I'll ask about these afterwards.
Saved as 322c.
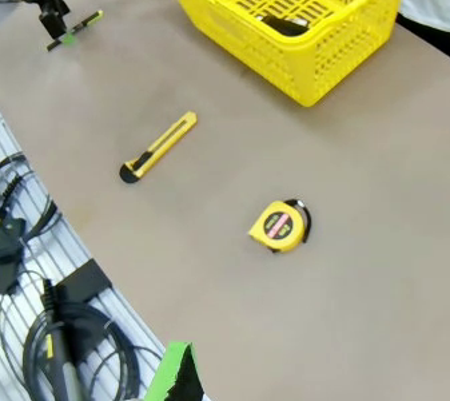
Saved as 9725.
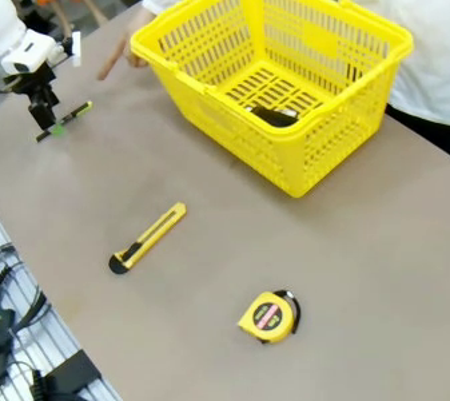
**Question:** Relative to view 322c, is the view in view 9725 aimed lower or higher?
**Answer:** higher

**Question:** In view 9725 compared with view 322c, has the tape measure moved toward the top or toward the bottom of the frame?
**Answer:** toward the bottom

